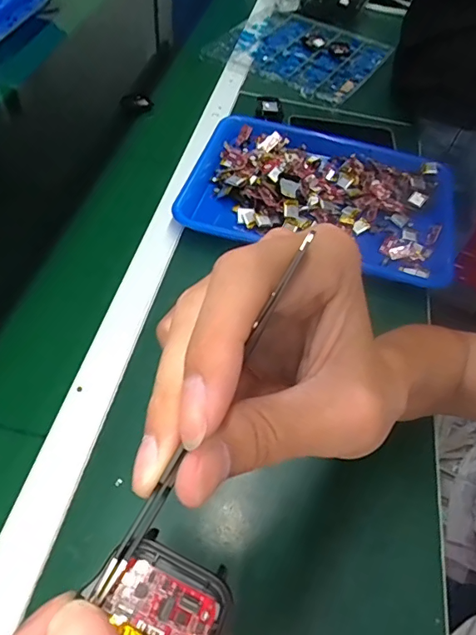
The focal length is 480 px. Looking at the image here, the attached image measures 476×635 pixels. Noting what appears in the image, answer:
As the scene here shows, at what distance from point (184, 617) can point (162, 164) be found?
605 mm

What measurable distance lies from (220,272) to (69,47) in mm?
1318

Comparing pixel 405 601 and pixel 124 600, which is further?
pixel 405 601

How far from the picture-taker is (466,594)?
1.822 ft

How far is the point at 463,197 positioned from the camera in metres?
0.736

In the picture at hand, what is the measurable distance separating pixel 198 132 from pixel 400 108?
317 millimetres

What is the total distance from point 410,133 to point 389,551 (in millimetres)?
630

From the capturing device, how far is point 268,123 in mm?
686

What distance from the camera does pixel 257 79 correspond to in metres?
0.806

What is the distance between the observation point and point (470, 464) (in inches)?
36.01

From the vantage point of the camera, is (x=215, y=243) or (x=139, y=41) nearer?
(x=215, y=243)

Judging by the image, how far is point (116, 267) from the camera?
0.558m

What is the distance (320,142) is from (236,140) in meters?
0.120

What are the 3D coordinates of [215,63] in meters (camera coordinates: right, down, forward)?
(-0.041, -0.448, 0.848)

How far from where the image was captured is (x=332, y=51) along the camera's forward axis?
0.888 metres

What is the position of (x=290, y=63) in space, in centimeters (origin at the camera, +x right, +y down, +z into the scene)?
(9.3, -44.6, 84.4)

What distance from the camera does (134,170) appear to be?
2.115ft

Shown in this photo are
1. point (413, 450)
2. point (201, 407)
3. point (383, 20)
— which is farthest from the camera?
point (383, 20)

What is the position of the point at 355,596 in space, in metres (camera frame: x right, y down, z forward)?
(0.089, 0.210, 0.362)

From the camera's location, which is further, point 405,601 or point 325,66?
point 325,66

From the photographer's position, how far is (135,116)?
768mm

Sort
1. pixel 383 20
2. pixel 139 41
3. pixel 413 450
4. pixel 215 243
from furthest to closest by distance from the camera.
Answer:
pixel 139 41
pixel 383 20
pixel 215 243
pixel 413 450

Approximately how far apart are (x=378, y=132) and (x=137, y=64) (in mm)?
950
